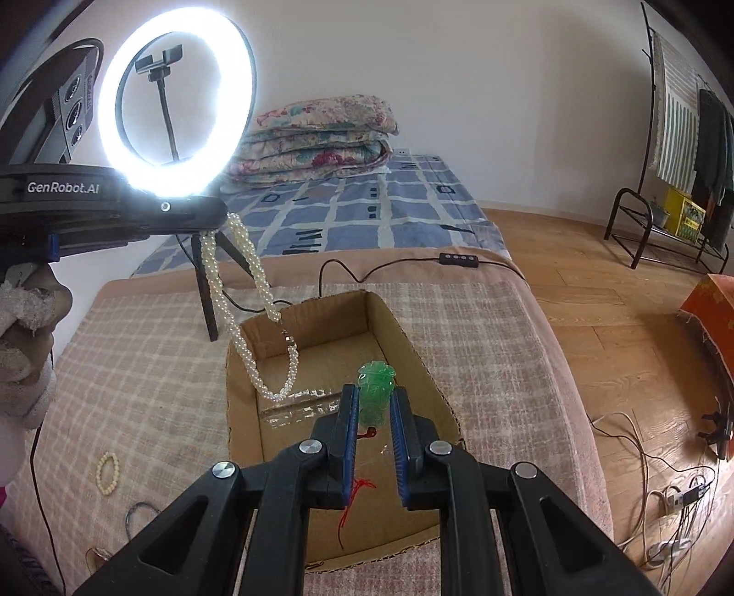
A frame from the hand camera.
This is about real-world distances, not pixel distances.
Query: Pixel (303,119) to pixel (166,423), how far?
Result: Roughly 96.5 cm.
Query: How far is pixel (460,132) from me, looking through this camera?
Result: Roughly 118.3 cm.
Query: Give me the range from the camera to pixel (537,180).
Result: Roughly 128.6 cm.
